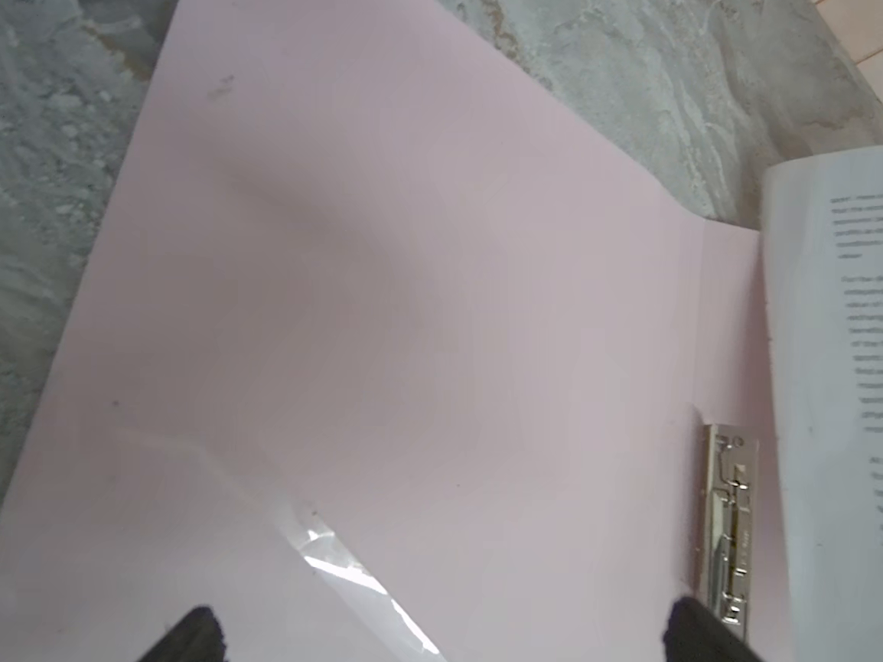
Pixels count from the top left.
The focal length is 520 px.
**From the viewpoint of someone facing the lens, which side is the small silver metal clip at 731,451 on when compared to the pale pink folder at 409,324, right or left?**
left

**Seen from the camera, does reaching the small silver metal clip at 731,451 from its right put the hand between the pale pink folder at 409,324 and the small silver metal clip at 731,451?**
no

